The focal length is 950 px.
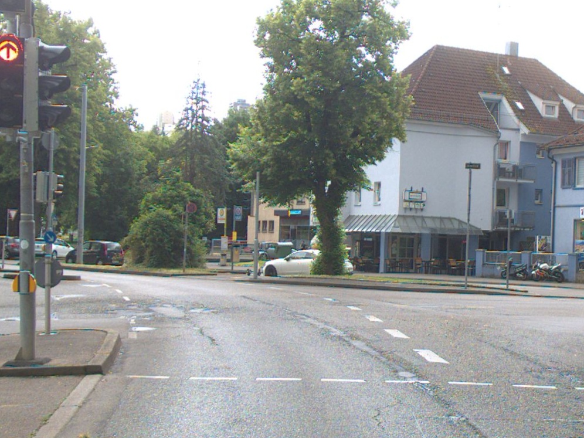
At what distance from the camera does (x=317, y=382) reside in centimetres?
1000

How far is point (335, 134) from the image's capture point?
122ft

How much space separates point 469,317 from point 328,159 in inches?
686

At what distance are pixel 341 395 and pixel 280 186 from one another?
29500 mm

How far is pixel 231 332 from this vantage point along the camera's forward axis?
1569 cm

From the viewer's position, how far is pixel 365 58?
36.7m

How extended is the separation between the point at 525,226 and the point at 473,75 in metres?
10.7

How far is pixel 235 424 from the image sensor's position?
7.76 m

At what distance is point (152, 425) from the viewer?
7.65 m

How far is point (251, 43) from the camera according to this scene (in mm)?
35902

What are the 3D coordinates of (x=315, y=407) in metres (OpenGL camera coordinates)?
(0.22, -1.63, -8.58)

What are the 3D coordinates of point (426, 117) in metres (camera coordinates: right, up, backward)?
(8.06, 5.81, -56.53)

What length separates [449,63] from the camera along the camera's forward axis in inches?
2464

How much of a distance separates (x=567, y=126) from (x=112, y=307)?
4637 centimetres

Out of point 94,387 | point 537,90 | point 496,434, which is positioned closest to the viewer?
point 496,434

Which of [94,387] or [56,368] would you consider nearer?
[94,387]

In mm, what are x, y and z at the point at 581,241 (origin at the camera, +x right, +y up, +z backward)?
(16114, -1208, -51477)

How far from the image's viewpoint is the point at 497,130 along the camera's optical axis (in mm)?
57612

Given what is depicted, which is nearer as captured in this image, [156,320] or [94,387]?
[94,387]

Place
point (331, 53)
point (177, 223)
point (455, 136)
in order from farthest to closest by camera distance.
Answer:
point (455, 136) → point (177, 223) → point (331, 53)

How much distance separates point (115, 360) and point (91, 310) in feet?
28.5

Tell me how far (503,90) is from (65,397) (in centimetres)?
5632

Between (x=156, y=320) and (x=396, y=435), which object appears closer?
(x=396, y=435)
